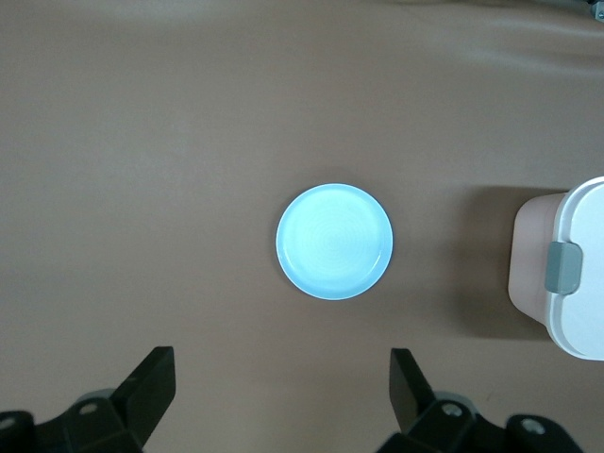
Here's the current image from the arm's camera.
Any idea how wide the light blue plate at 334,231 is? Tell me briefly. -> My estimate is 7.3 inches.
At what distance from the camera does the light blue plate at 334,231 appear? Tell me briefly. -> Around 23.5 inches.
